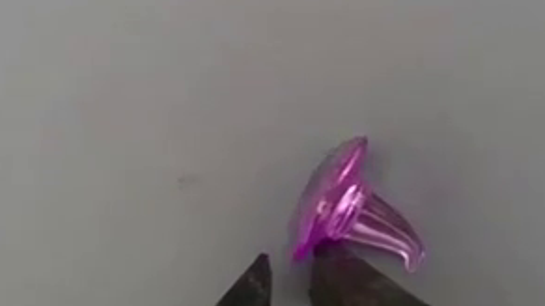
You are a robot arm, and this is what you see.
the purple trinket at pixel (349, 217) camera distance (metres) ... 0.103
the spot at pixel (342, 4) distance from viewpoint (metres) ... 0.108
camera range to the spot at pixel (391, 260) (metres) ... 0.104
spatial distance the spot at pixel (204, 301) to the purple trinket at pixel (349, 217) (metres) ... 0.030
